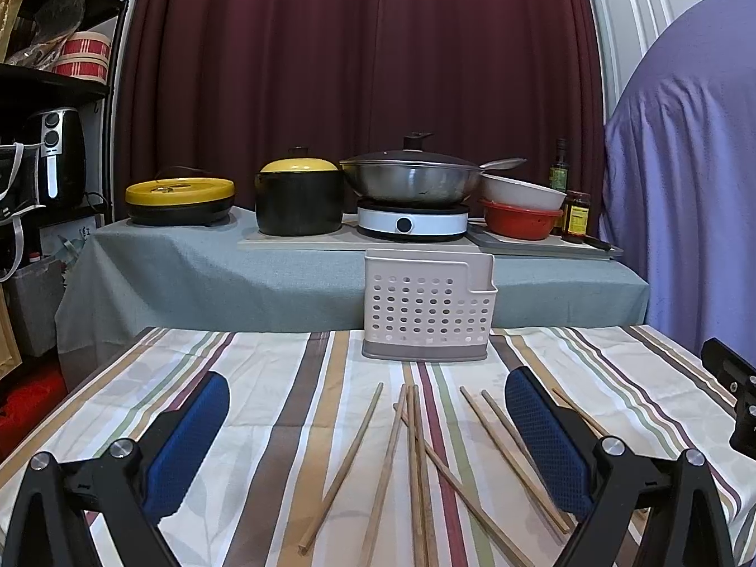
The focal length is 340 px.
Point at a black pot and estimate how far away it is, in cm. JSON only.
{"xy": [300, 198], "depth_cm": 71.5}
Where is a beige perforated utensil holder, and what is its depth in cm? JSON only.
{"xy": [427, 308], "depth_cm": 45.4}
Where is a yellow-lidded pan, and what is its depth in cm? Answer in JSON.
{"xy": [180, 201], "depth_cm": 67.0}
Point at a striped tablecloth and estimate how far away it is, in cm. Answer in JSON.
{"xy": [273, 434], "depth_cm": 31.6}
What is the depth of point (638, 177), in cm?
72.6
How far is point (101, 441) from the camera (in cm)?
25.3
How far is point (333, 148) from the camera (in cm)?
107.6
